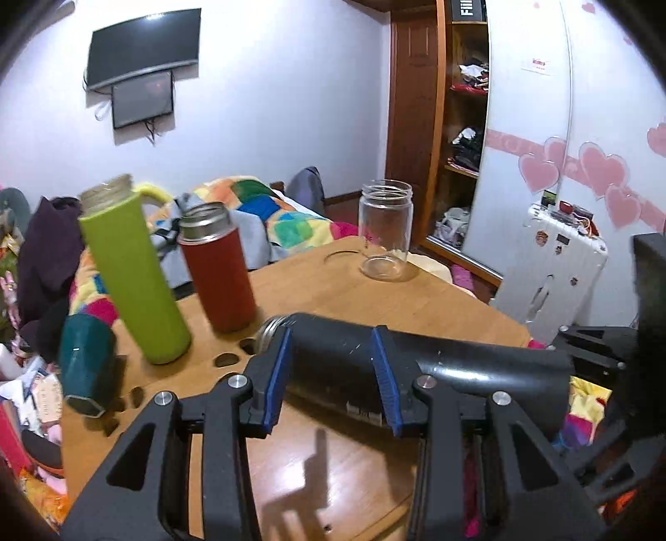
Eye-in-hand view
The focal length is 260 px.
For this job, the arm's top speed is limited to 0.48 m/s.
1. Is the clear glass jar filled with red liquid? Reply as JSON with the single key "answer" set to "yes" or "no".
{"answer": "no"}
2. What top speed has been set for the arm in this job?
0.48 m/s
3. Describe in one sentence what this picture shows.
A black gripper with blue-tipped fingers is over a wooden table holding several bottles and a clear jar, in a cluttered bedroom with a colourful quilt and heart decorations.
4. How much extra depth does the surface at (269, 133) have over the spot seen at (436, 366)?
1527 mm
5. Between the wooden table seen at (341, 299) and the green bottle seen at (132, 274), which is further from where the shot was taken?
the wooden table
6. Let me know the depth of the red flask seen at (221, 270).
219 mm
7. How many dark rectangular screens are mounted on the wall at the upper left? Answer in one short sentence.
There are two dark screens on the wall.
